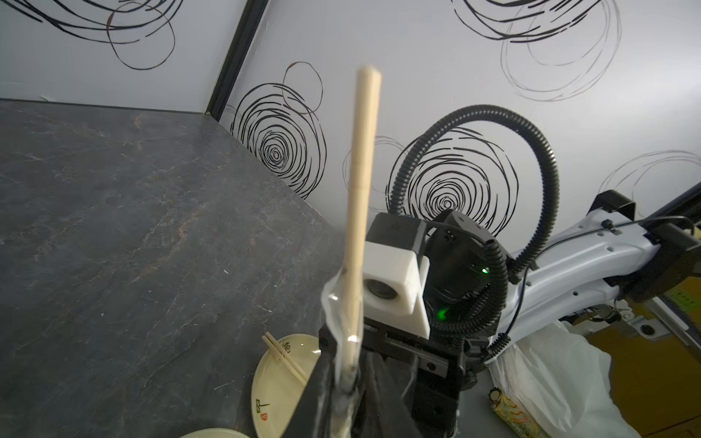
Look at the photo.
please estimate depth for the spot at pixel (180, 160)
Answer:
487 millimeters
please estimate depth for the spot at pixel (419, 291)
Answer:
140 millimeters
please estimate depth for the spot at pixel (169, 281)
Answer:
319 millimeters
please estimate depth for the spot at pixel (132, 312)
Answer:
272 millimeters
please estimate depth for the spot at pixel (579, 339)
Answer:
592 millimeters
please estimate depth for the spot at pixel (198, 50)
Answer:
573 millimeters
